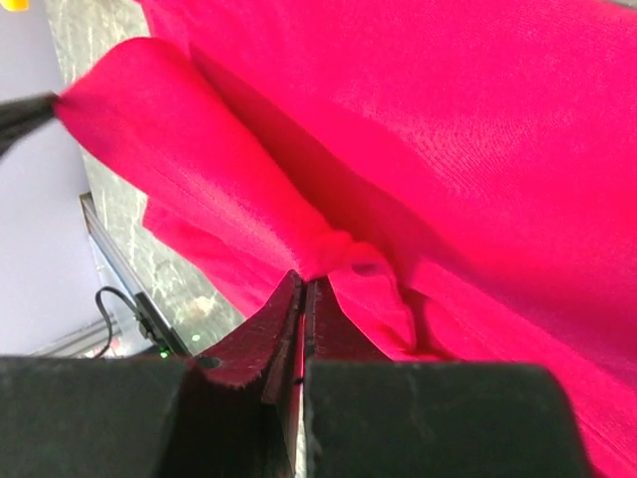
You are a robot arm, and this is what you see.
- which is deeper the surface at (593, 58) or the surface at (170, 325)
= surface at (170, 325)
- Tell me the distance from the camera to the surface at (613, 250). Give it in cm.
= 10.8
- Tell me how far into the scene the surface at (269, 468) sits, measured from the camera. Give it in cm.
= 7.0
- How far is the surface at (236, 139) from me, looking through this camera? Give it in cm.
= 17.9
